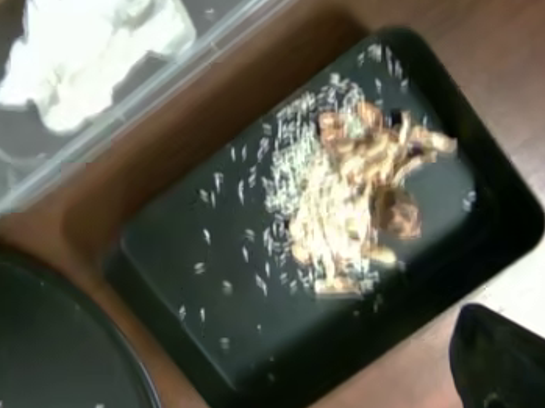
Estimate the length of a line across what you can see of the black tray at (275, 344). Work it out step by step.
True size ≈ 28.6 cm
Opposite edges: (163, 345), (480, 121)
Size in the image = √((480 − 163)² + (345 − 121)²) = 388 px
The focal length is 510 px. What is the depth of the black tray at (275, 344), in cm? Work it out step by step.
Distance from the camera = focal length × true size ÷ size in the image = 510 × 28.6 ÷ 388 = 37.6 cm
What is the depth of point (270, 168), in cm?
38.0
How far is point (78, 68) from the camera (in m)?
0.342
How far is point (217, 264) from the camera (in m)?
0.388
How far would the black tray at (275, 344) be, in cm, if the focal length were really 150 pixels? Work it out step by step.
Distance from the camera = focal length × true size ÷ size in the image = 150 × 28.6 ÷ 388 = 11.1 cm
